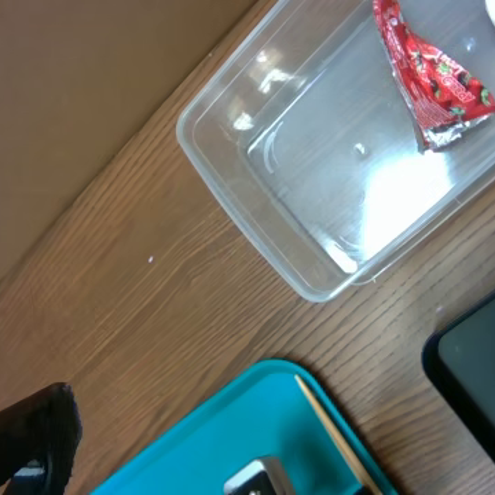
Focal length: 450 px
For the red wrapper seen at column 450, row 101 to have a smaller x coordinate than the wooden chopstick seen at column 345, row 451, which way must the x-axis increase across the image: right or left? Left
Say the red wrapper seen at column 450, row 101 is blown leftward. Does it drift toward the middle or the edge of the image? The middle
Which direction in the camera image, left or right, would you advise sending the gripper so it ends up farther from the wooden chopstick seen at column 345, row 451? Left
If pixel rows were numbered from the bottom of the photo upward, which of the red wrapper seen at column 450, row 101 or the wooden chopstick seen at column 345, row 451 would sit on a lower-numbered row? The wooden chopstick
